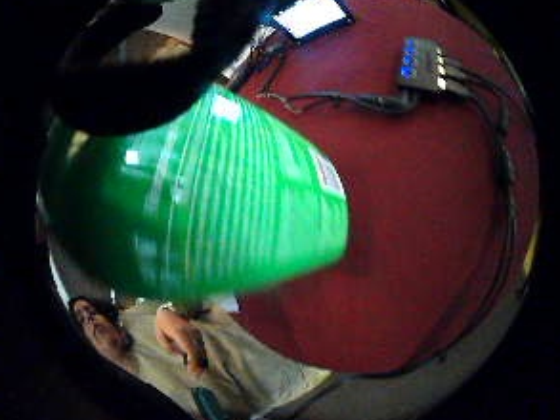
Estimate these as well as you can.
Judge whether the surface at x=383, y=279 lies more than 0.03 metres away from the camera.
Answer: Yes
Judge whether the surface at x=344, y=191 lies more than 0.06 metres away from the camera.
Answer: Yes
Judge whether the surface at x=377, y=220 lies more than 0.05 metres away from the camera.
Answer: Yes
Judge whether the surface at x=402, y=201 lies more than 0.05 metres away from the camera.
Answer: Yes
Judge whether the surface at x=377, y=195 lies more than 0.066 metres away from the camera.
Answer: Yes
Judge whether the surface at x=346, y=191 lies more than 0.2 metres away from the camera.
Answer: No
